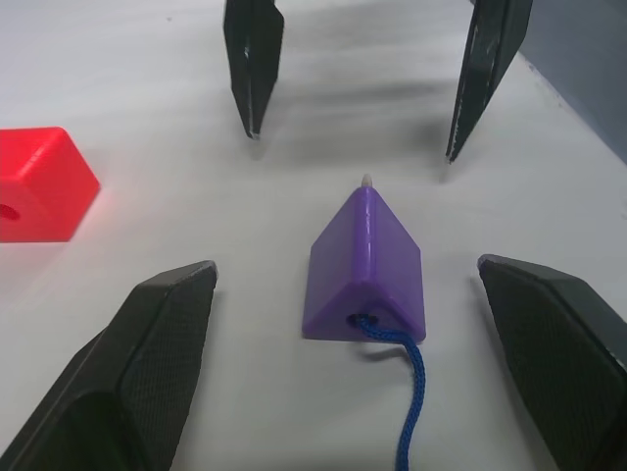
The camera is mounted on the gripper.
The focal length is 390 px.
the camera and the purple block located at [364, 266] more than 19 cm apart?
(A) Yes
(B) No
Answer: B
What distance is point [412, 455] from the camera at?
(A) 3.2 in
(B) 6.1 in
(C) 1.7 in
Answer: A
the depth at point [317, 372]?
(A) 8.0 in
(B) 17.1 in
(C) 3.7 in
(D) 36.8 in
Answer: C
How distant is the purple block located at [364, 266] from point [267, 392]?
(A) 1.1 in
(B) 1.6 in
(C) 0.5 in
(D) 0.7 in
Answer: B
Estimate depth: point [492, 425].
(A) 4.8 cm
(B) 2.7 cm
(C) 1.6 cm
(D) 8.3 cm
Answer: D
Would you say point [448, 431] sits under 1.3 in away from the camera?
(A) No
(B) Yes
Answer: A
